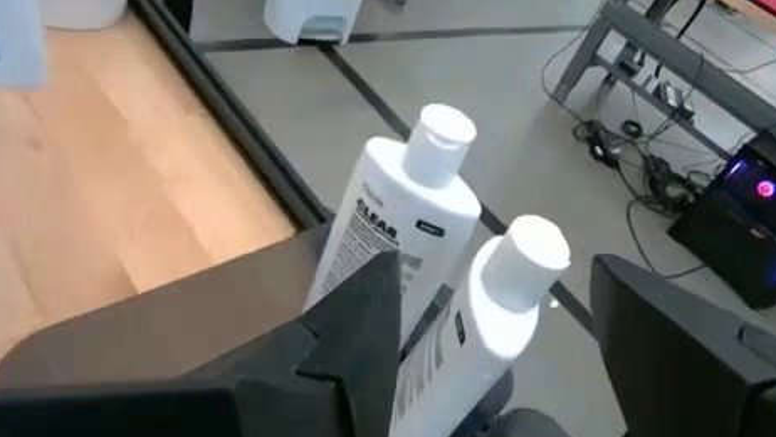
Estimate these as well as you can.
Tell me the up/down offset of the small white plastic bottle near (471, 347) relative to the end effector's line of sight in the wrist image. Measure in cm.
down: 8.0 cm
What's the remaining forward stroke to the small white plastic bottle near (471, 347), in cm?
8.2 cm
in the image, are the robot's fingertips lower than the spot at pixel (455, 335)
no
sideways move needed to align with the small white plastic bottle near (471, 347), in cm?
left: 0.4 cm
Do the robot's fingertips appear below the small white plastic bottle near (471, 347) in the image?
no
